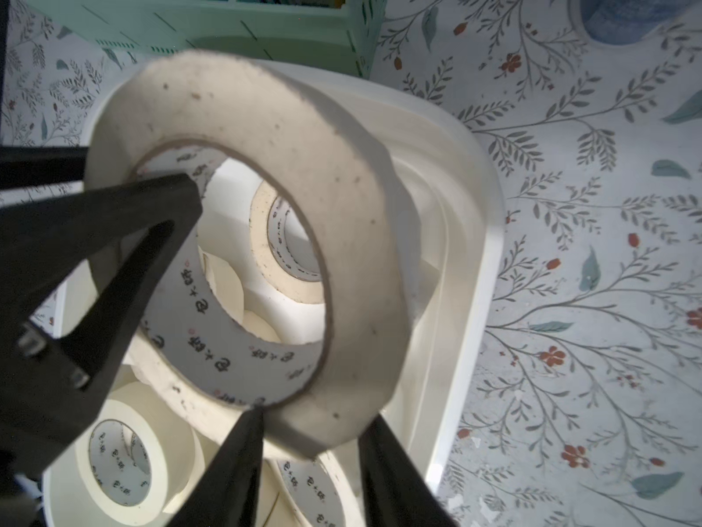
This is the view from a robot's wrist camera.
Looking through the camera, point x=470, y=85 is about 25 cm away.
From the viewpoint of this photo, point x=549, y=342 is 26 cm away.
The distance from the camera to point x=241, y=152 comes out to 8 cm.
Looking through the camera, point x=331, y=272 is about 8 cm away.
